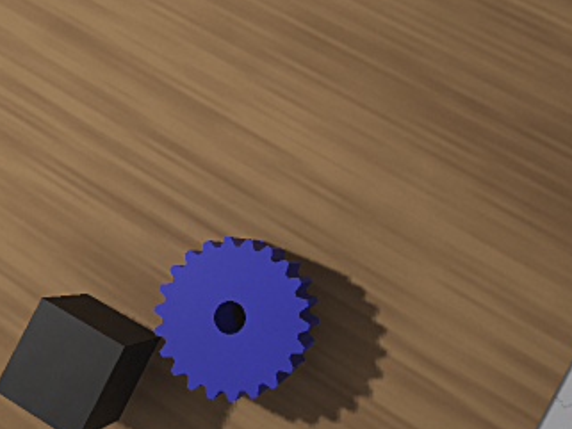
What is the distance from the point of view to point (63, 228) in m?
0.25

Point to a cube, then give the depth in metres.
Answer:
(77,364), 0.216 metres

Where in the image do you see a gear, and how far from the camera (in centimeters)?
(214, 326), 21.9 centimeters

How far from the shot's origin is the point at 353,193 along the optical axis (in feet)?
0.77

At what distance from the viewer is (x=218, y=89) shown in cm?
24.6

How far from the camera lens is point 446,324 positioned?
22.7cm

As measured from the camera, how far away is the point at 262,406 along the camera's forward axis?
23.6 cm

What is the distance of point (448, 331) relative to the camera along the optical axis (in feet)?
0.74
